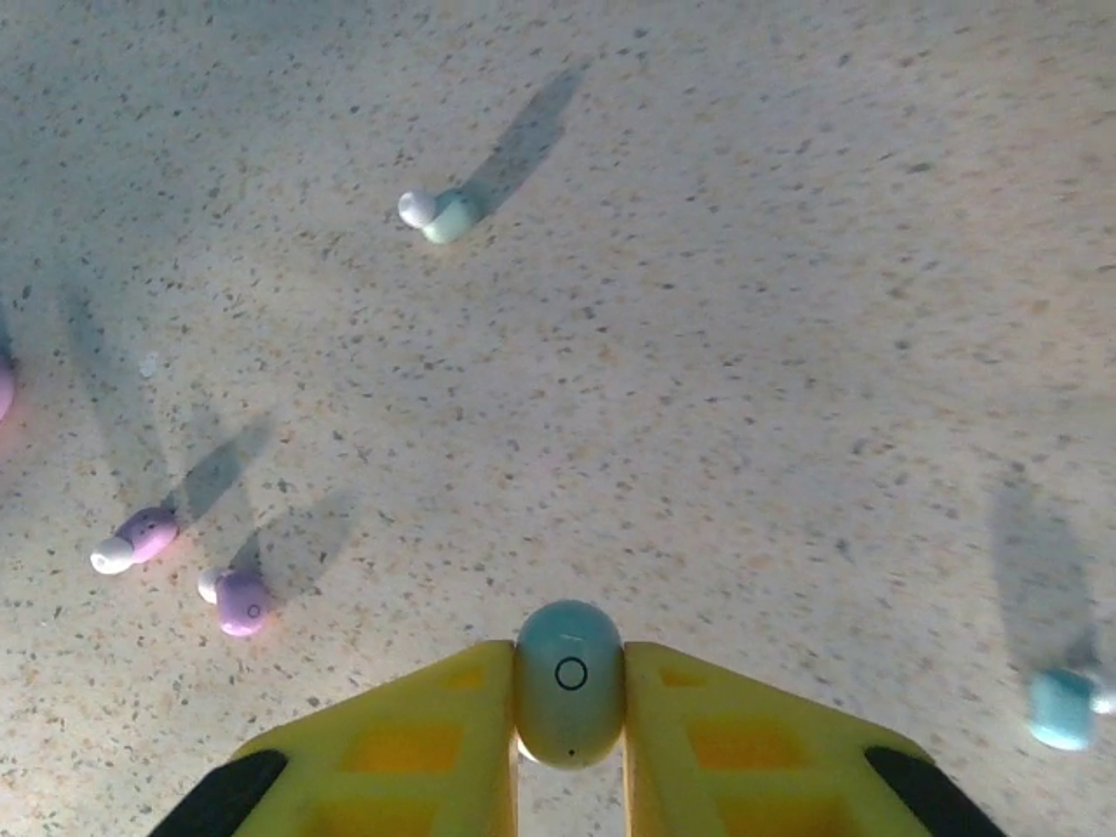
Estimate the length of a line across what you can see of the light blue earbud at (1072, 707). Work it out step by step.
Actual size ≈ 2.1 cm
Edge pixels: (1072, 670), (1072, 750)
Apparent size = 750 − 670 = 80 px
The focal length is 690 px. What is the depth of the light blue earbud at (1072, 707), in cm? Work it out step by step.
Distance = focal length × actual size / apparent size = 690 × 2.1 / 80 = 18.1 cm
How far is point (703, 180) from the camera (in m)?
0.23
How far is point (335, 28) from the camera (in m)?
0.26
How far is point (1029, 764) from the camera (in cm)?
19.9
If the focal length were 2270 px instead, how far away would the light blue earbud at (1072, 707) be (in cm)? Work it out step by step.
Distance = focal length × actual size / apparent size = 2270 × 2.1 / 80 = 59.6 cm
